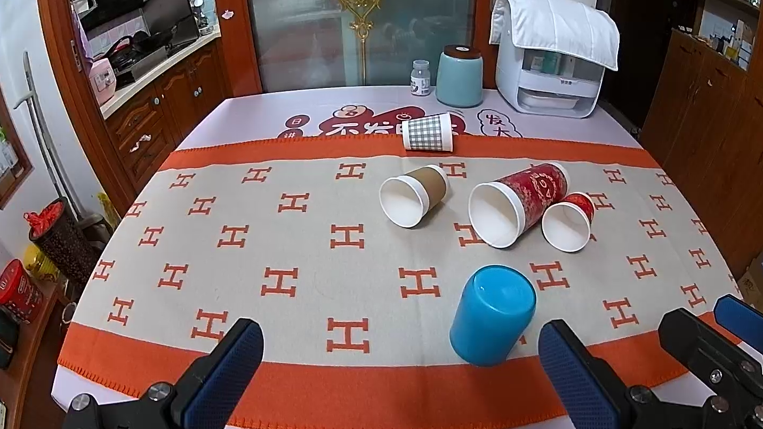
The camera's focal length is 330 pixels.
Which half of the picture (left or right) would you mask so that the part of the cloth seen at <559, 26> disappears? Right.
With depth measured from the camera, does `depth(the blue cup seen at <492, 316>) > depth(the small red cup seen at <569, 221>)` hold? No.
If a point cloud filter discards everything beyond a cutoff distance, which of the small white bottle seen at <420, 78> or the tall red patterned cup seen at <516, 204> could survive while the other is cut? The tall red patterned cup.
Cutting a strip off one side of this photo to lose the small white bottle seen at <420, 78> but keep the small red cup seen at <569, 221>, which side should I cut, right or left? Left.
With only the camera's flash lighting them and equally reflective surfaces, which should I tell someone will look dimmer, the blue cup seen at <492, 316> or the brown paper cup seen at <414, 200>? The brown paper cup.
